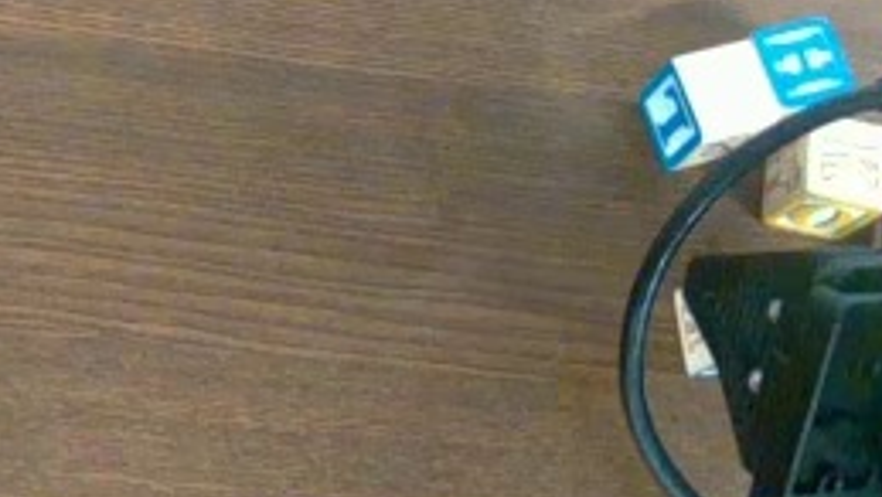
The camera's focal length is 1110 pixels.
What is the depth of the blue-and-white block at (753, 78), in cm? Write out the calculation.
True size ~ 7.0 cm
Edges: (648, 129), (836, 39)
Apparent size = sqrt((836 - 648)**2 + (129 - 39)**2) = 208 px
Depth = focal length * true size / apparent size = 1110 * 7.0 / 208 = 37.4 cm
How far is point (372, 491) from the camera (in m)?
0.356
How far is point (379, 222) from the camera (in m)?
0.376
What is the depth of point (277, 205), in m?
0.373
